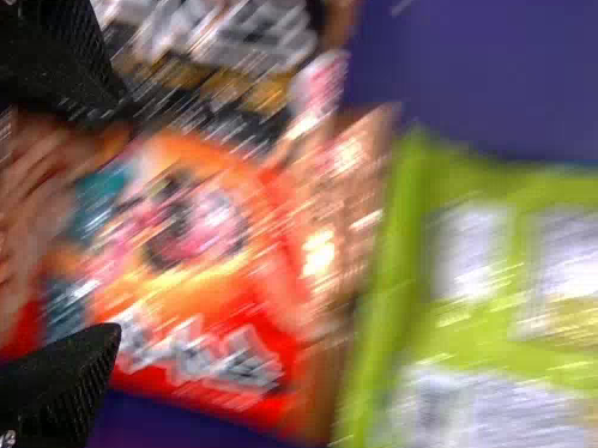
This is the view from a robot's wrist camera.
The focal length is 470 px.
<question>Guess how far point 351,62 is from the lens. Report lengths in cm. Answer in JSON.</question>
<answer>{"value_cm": 25.6}</answer>
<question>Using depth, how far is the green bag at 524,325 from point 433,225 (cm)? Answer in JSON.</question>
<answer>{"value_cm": 6.0}</answer>
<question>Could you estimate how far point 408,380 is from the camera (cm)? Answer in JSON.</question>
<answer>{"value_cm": 22.1}</answer>
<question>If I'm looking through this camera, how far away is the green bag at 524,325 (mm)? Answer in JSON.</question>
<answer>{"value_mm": 210}</answer>
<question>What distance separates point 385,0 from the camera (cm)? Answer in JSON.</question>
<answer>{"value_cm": 25.6}</answer>
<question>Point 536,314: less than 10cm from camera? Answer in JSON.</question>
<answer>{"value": false}</answer>
